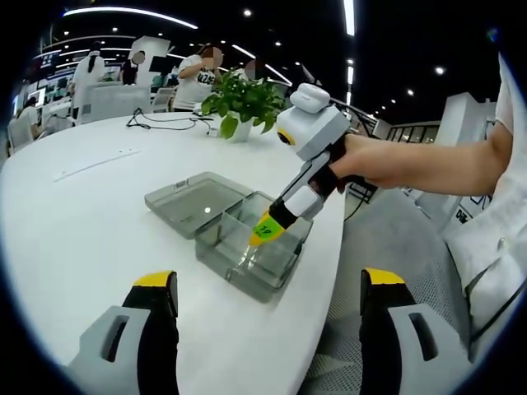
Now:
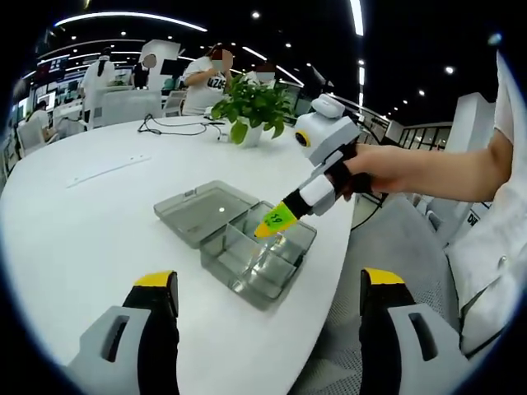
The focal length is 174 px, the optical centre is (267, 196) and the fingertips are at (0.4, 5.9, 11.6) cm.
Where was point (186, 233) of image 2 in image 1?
[179, 223]
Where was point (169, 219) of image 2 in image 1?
[161, 209]
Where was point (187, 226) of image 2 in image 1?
[180, 217]
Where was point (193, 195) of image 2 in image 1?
[185, 186]
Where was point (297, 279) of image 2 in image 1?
[296, 270]
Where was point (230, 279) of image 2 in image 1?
[228, 270]
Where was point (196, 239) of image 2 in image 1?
[190, 229]
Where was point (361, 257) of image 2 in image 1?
[357, 248]
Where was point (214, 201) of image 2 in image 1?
[206, 191]
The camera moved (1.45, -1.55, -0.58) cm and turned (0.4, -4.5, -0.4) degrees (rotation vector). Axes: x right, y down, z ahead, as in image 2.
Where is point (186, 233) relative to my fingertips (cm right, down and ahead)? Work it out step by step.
In image 1: (179, 223)
Lens distortion: too large to triangulate
Depth by eye ≈ 22.6 cm
Right of the camera ≈ -11.5 cm
Down from the camera ≈ 5.2 cm
From the fingertips = (right, down, depth) - fingertips = (-11.5, 5.2, 22.6) - (0.4, 5.9, 11.6) = (-11.9, -0.7, 11.0) cm
Between the fingers? no
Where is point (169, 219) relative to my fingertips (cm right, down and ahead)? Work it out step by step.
In image 1: (161, 209)
Lens distortion: too large to triangulate
Depth by eye ≈ 23.8 cm
Right of the camera ≈ -15.2 cm
Down from the camera ≈ 3.5 cm
From the fingertips = (right, down, depth) - fingertips = (-15.2, 3.5, 23.8) - (0.4, 5.9, 11.6) = (-15.6, -2.4, 12.2) cm
Between the fingers? no
